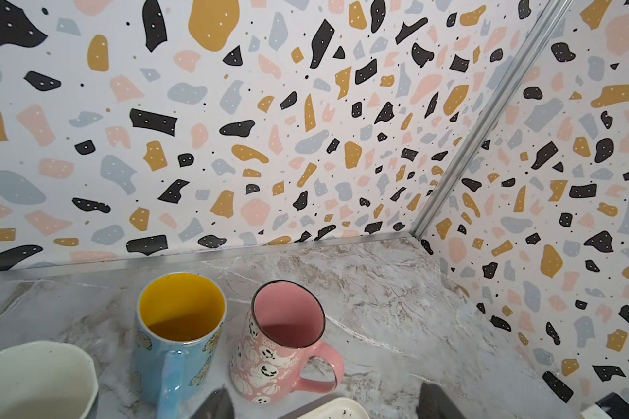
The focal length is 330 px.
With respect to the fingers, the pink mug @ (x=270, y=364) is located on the left.
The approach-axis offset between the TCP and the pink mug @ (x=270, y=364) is 189 millimeters.
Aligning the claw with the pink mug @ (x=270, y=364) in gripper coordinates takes 58 millimeters to the left and 199 millimeters down.
